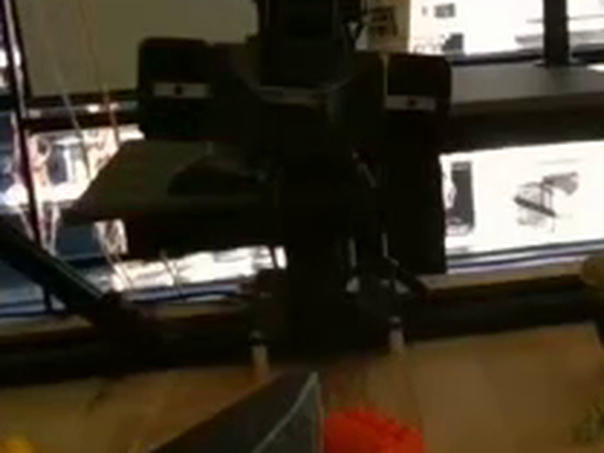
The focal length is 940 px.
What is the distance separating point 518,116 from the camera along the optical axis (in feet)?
3.680

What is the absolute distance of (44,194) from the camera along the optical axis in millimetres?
3398

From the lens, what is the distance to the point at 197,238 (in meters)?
1.091

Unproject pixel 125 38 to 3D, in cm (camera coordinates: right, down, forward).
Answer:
(-53.8, -59.4, 314.7)

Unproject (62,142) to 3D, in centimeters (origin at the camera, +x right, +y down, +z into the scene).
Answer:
(-76.8, -27.5, 331.3)

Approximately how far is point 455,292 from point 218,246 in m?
0.373

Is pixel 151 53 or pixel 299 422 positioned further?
pixel 151 53

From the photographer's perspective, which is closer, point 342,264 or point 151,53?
point 151,53

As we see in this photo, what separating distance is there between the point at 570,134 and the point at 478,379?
0.559 meters

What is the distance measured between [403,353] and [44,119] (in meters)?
2.725

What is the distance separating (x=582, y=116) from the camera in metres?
1.129

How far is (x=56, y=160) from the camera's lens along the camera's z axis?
3.351m

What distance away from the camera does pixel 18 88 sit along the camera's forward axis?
3.243 metres

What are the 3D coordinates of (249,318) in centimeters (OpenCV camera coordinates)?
(-3.8, 7.4, 77.1)

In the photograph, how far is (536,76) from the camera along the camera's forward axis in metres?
1.398

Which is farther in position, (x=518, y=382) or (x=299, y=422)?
(x=518, y=382)

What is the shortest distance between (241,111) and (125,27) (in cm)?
265.9

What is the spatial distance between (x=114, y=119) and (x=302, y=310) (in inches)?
101.20

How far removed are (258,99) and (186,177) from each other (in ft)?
2.039

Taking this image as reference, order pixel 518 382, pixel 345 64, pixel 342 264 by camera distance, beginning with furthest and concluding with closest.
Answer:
pixel 342 264
pixel 518 382
pixel 345 64

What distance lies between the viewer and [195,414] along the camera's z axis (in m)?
0.668

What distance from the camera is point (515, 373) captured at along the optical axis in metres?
0.663

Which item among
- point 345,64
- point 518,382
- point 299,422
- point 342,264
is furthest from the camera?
point 342,264
